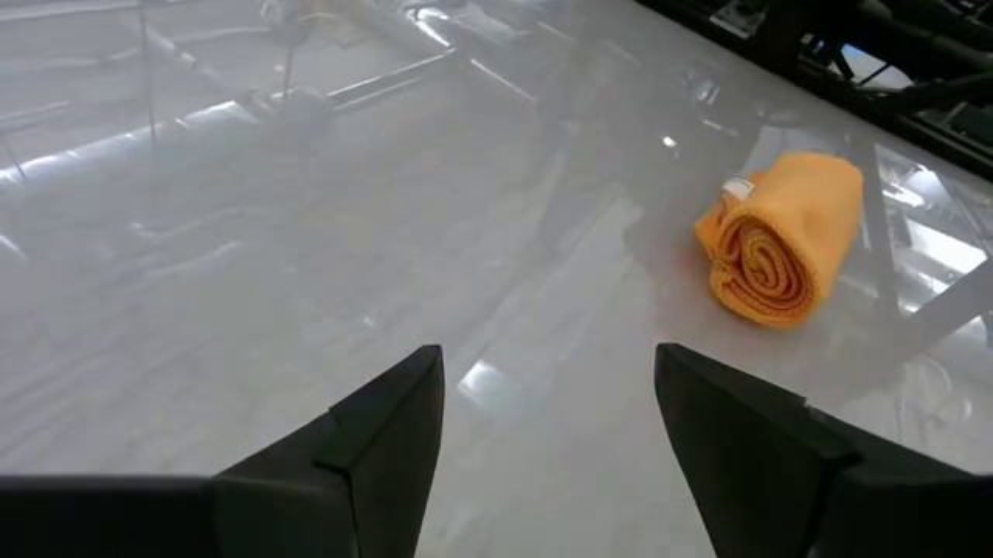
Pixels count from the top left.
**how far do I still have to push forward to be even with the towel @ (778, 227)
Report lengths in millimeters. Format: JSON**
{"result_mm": 126}

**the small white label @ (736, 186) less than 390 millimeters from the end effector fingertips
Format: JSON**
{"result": true}

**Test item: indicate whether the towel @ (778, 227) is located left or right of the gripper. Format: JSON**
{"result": "right"}

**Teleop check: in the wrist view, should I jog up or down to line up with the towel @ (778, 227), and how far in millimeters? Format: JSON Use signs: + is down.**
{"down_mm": -2}

